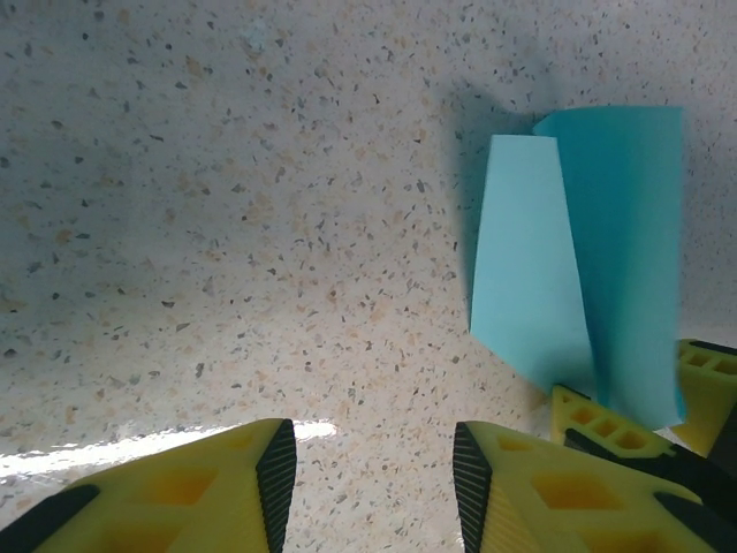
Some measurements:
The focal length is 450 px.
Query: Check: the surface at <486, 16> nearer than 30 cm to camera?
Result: Yes
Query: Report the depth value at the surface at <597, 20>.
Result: 20.6 cm
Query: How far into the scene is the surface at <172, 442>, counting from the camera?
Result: 13.0 cm
